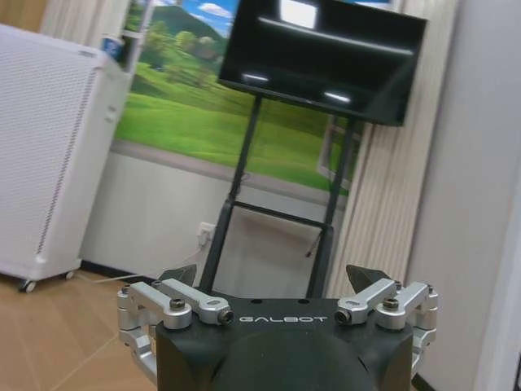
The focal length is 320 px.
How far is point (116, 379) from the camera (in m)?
0.885
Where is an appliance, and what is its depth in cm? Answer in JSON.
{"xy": [63, 89], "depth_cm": 133.5}
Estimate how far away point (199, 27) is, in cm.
185.9
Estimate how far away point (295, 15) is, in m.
1.611
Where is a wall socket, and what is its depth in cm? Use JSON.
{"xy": [207, 230], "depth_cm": 178.1}
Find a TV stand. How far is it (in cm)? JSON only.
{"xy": [317, 278], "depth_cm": 149.2}
